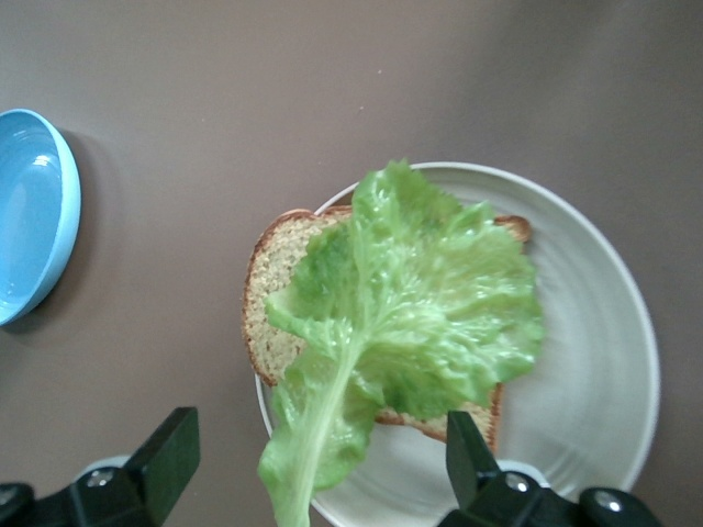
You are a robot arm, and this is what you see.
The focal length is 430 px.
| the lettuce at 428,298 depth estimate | 194 mm |
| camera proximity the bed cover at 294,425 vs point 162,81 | No bed cover visible |
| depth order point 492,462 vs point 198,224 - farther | Point 198,224 |
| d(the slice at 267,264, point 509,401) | 143 mm |
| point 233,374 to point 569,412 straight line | 203 mm |
